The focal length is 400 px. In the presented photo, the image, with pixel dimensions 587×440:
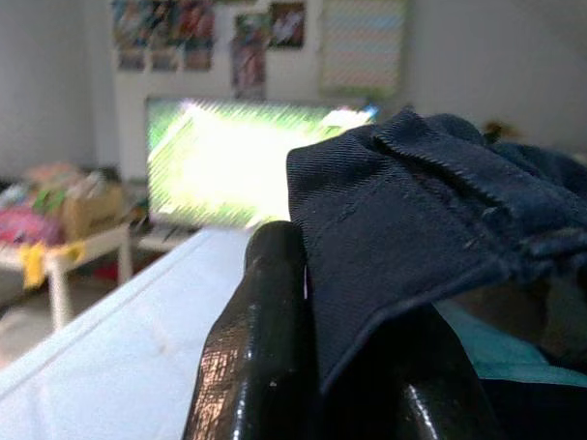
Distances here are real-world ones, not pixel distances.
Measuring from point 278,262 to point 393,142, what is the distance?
3.5 cm

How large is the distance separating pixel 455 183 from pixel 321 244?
28 millimetres

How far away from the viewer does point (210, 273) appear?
0.573 metres

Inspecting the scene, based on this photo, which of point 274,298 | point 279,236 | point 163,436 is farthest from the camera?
point 163,436

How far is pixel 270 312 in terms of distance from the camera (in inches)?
2.40

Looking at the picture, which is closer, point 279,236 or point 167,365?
point 279,236

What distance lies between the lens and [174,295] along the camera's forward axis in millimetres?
499

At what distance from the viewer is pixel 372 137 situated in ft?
0.285

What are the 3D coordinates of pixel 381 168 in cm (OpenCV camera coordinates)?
(1.8, -1.1, 8.2)

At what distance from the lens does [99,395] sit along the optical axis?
1.063 feet

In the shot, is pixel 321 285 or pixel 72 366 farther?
pixel 72 366

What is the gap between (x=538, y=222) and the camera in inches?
2.47

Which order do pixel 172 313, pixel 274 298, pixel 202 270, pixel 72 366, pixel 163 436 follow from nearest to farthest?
pixel 274 298
pixel 163 436
pixel 72 366
pixel 172 313
pixel 202 270

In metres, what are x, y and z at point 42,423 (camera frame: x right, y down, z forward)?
(-0.187, 0.151, 0.293)

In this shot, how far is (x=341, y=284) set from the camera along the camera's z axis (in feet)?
0.219

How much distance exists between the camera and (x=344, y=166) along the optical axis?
0.288ft

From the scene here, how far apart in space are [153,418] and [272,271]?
0.956 feet

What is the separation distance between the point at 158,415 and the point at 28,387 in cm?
11.8

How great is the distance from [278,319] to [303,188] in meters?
0.042

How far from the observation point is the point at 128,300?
1.576ft

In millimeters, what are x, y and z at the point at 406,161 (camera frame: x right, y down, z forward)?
(23, -12, 80)

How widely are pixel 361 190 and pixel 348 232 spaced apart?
0.012 metres

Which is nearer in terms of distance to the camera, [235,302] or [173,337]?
[235,302]
